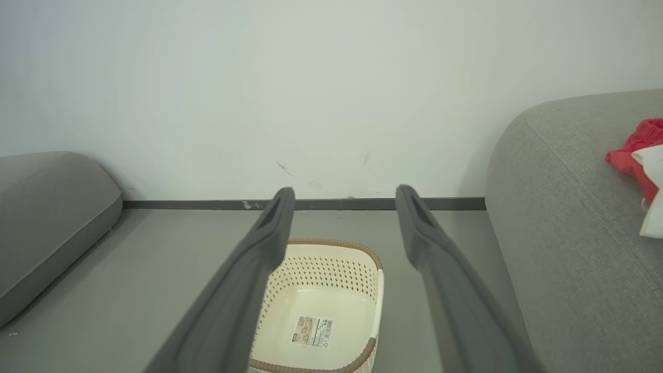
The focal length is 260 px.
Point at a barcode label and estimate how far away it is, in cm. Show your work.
Pixel: (314, 328)
Edges: (295, 328), (332, 335)
Span in pixels = sqrt((332 - 295)^2 + (335 - 328)^2) = 38 px
Physical span ≈ 8.0 cm
Distance = focal length * physical span / span in pixels = 260 * 8.0 / 38 = 54.7 cm
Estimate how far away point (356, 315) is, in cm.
53.4
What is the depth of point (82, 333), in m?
0.619
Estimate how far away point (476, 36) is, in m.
0.449
